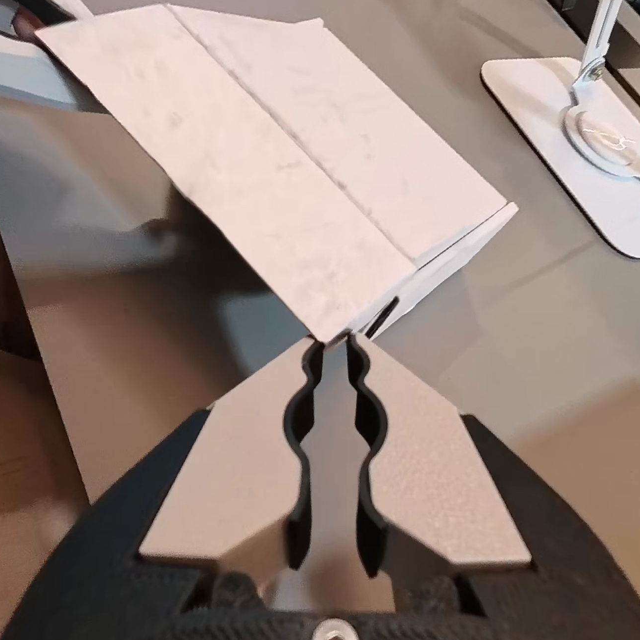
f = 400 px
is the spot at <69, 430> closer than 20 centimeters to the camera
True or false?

True.

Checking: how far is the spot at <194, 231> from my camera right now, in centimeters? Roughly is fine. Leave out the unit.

22

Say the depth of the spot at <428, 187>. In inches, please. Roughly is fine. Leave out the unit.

7

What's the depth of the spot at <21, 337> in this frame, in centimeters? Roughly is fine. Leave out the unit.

29

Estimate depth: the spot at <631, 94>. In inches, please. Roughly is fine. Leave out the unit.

18

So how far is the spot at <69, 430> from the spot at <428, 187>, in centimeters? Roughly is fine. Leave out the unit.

18

